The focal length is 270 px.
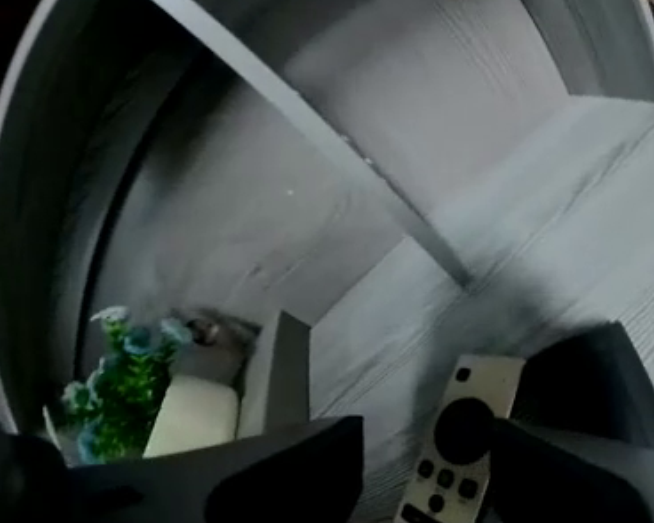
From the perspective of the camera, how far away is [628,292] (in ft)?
0.257

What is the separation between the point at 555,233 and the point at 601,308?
7.0 cm

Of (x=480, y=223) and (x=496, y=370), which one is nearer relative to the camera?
(x=496, y=370)

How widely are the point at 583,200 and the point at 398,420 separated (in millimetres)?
209

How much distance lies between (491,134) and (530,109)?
0.196ft

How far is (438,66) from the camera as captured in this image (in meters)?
0.227

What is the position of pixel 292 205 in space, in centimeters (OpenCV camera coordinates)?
(-3.8, -6.0, 29.8)

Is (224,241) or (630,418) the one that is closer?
(630,418)

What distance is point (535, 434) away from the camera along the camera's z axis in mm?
49

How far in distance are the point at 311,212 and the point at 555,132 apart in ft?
0.900

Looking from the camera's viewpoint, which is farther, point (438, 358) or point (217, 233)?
point (217, 233)

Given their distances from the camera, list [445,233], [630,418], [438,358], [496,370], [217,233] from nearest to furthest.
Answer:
[630,418] → [496,370] → [438,358] → [445,233] → [217,233]

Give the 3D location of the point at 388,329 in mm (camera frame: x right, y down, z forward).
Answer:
(53, 61, 231)

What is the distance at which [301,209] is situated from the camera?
0.299 meters

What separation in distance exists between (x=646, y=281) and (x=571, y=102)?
0.869 feet

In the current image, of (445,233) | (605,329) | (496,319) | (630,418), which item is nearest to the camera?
(630,418)

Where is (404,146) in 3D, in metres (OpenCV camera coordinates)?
(0.075, -0.123, 0.268)

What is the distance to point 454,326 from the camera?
0.559ft

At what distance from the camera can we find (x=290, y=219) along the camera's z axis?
0.306 meters

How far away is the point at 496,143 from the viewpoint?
0.833ft

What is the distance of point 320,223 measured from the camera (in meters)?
0.307

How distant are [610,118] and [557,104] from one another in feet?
0.309

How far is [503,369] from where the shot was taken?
0.105 metres
